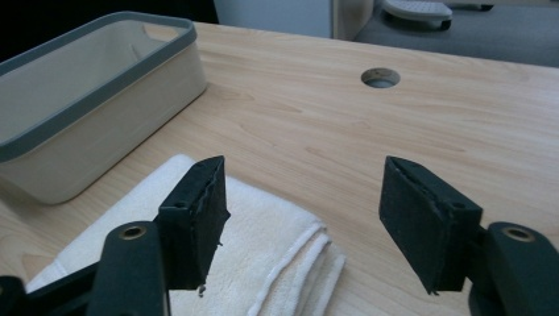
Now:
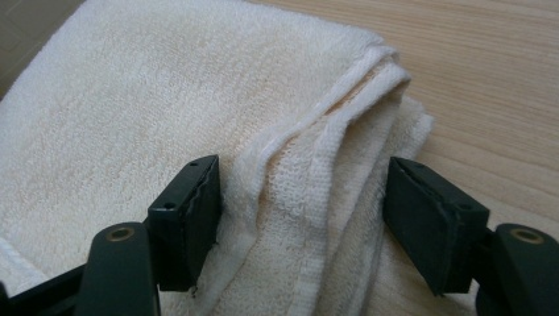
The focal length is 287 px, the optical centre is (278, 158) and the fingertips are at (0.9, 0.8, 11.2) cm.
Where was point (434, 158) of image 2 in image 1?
[348, 280]
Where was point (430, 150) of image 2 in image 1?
[346, 274]
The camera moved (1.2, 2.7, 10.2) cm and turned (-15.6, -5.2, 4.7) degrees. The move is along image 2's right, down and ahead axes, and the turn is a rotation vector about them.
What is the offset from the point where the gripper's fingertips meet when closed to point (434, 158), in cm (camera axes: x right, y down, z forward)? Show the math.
In image 1: (348, 280)
Lens distortion: small
With the camera's turn undone = (348, 280) rotated by (15.6, 5.2, -4.7) degrees = (377, 191)
Parallax in x = 377 − 434 = -57 px
Pixels from centre = 377 − 278 = 99 px
Depth = (focal length × move right − pixels from centre × move ahead) / parallax = (287 × 1.2 − 99 × 10.2) / (-57) = (344.4 − 1009.8) / (-57) = -665.4 / (-57) = 11.7 cm
Right of the camera = (x − centre x) × depth / focal length = (434 − 278) × 11.7 / 287 = 6.4 cm
Down from the camera = (y − centre y) × depth / focal length = (158 − 158) × 11.7 / 287 = 0.0 cm
Offset = (right, down, depth) − fingertips = (6.4, 0.0, 11.7) − (0.9, 0.8, 11.2) = (5.5, -0.8, 0.5) cm
Between the fingers? no
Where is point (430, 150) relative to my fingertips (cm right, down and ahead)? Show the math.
In image 1: (346, 274)
Lens distortion: small
With the camera's turn undone = (346, 274) rotated by (15.6, 5.2, -4.7) degrees = (375, 185)
Parallax in x = 375 − 430 = -55 px
Pixels from centre = 375 − 278 = 97 px
Depth = (focal length × move right − pixels from centre × move ahead) / parallax = (287 × 1.2 − 97 × 10.2) / (-55) = (344.4 − 989.4) / (-55) = -645 / (-55) = 11.7 cm
Right of the camera = (x − centre x) × depth / focal length = (430 − 278) × 11.7 / 287 = 6.2 cm
Down from the camera = (y − centre y) × depth / focal length = (150 − 158) × 11.7 / 287 = -0.3 cm
Offset = (right, down, depth) − fingertips = (6.2, -0.3, 11.7) − (0.9, 0.8, 11.2) = (5.3, -1.1, 0.5) cm
Between the fingers? no
